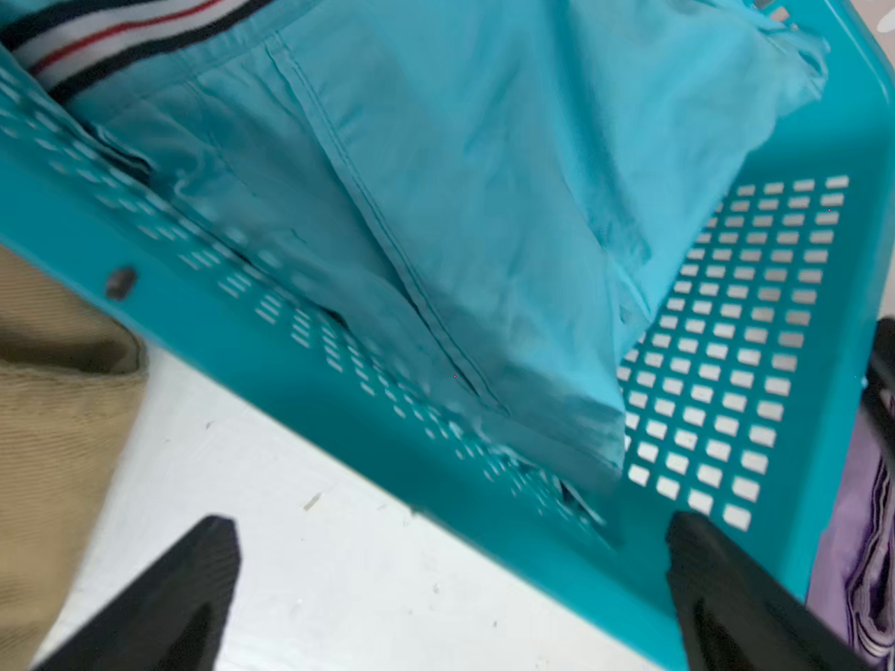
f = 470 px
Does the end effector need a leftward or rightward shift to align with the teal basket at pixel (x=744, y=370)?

right

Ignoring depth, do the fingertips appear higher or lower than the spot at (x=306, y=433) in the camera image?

lower

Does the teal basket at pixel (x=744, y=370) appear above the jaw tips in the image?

yes

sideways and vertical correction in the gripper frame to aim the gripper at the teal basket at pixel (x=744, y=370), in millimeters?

119 right; 35 down

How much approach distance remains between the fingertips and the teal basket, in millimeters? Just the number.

92

